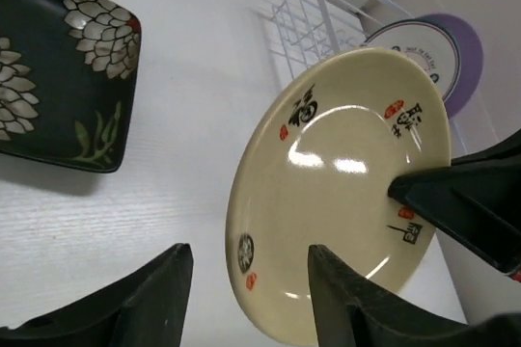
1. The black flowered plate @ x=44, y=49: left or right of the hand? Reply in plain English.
Looks like left.
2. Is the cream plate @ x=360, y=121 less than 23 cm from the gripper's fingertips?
yes
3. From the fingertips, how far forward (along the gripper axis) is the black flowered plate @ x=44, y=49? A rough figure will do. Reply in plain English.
Estimated 23 cm.
